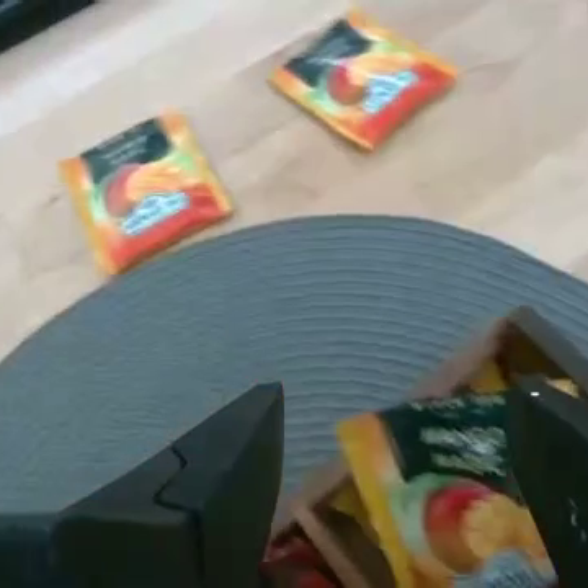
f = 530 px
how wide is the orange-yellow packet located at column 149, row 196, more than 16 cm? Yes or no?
No
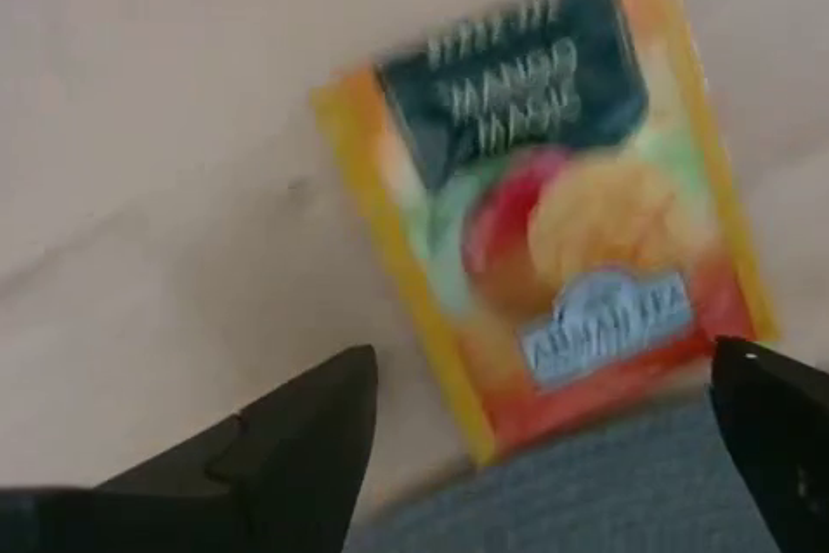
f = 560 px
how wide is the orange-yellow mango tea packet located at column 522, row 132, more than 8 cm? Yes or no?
No
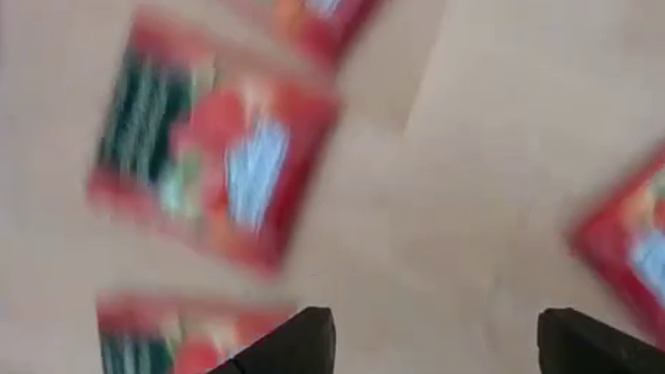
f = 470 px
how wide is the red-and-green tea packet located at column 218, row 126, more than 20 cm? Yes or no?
No
